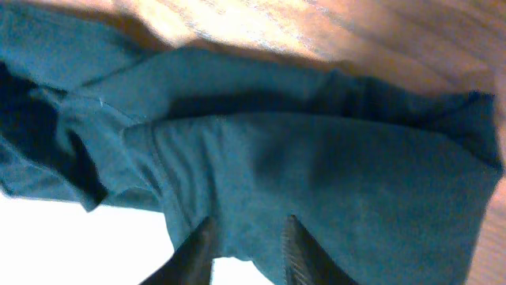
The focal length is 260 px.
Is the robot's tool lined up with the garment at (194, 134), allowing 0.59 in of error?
no
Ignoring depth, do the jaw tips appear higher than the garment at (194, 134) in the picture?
no
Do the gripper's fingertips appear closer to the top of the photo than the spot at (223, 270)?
yes
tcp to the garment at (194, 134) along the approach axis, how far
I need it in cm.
6.0 cm
